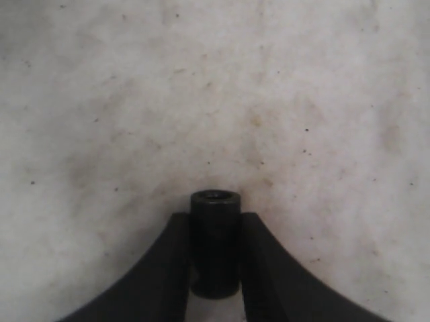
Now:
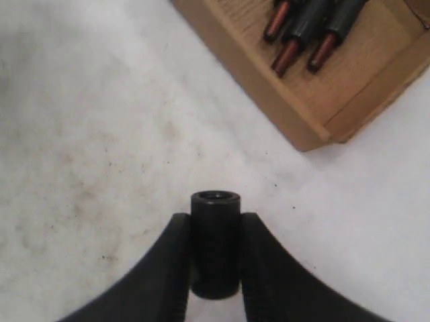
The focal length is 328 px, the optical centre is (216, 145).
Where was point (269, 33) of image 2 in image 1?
out of view
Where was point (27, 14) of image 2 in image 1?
out of view
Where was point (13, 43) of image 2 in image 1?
out of view
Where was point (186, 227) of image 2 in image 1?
on the gripper
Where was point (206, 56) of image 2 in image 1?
out of view
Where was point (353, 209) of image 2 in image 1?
out of view
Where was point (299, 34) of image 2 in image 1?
out of view
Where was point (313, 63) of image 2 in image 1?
out of view
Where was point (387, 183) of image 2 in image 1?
out of view
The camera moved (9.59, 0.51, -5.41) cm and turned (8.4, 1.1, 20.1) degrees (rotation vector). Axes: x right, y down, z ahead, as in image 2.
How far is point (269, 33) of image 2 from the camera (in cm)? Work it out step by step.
Match in image 1: out of view, so can't triangulate
Depth by eye ≈ 20.9 cm
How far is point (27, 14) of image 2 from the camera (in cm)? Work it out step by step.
Match in image 1: out of view, so can't triangulate
Depth by eye ≈ 18.2 cm
